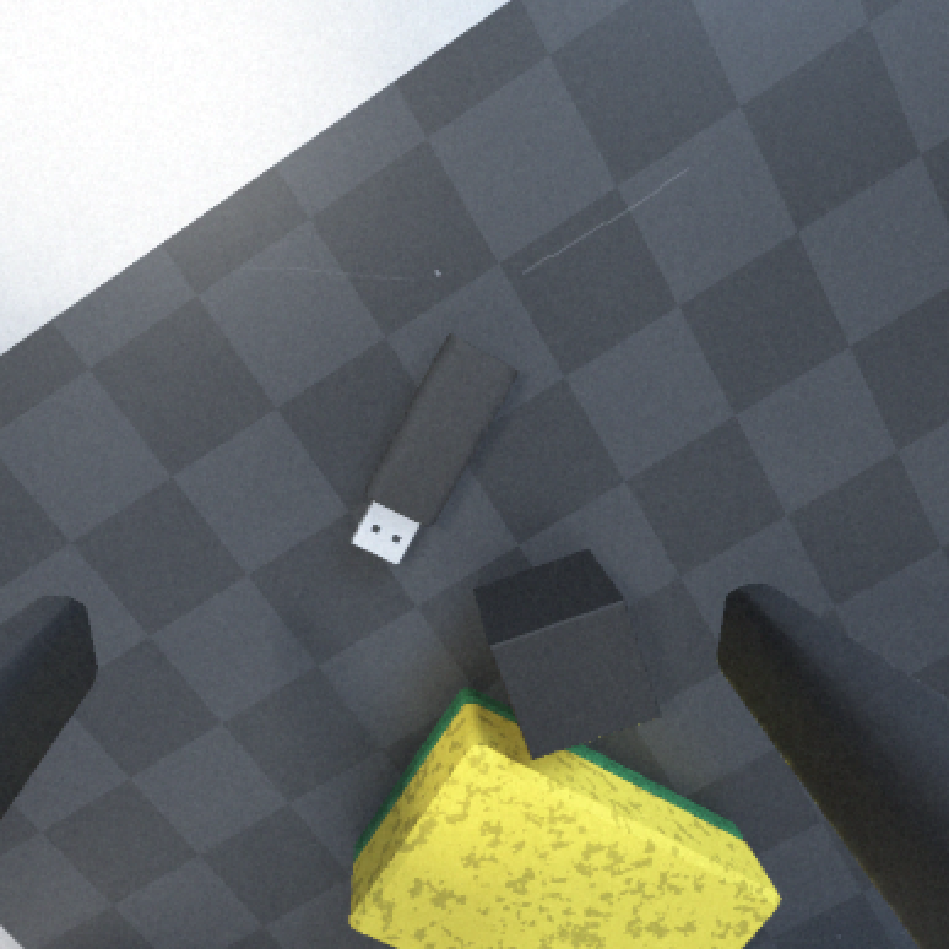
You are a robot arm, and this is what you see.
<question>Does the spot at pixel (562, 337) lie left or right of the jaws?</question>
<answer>Easy: right.</answer>
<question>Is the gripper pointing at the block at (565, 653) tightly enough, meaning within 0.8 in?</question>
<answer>No</answer>
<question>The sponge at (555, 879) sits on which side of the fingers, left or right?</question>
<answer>Hmm, right.</answer>
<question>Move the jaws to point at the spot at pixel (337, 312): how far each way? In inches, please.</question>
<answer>Shift it 0.6 in left and 1.6 in up.</answer>
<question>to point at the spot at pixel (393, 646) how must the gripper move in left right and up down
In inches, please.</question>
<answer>That's 0.2 in left and 1.6 in down.</answer>
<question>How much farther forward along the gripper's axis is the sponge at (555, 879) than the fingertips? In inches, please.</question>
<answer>Roughly 1.2 in ahead of the tips.</answer>
